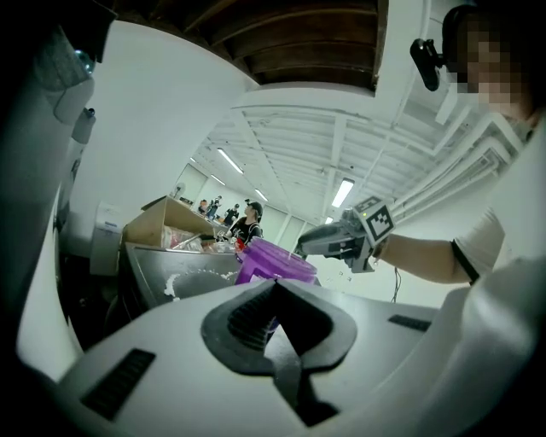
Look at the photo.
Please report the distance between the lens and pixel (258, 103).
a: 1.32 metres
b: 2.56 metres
a
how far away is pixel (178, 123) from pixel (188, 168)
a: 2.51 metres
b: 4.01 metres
b
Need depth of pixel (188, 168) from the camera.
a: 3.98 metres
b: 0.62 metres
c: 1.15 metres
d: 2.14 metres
a
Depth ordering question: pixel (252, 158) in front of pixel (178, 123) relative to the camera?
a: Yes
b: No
b
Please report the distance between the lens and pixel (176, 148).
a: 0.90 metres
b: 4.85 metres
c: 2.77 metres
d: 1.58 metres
a
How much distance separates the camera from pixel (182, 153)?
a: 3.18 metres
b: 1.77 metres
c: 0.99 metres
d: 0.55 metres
c
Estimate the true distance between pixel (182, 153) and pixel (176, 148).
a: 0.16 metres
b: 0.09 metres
b
